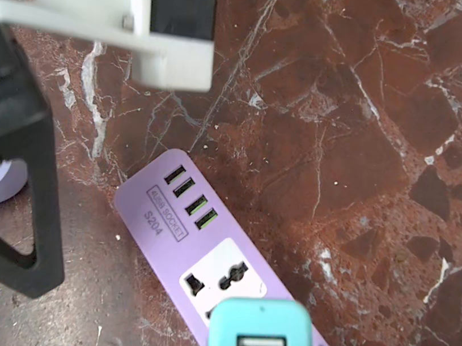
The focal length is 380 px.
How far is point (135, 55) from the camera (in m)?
0.16
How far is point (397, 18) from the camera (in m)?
0.29
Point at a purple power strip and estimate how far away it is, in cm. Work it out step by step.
Pixel: (206, 260)
Opposite edges: (154, 272), (236, 221)
Size in pixels = √((236 − 154)² + (272 − 221)²) = 97 px
Actual size ≈ 4.9 cm
Depth = focal length × actual size ÷ size in pixels = 380 × 4.9 ÷ 97 = 19.2 cm
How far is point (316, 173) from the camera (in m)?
0.25
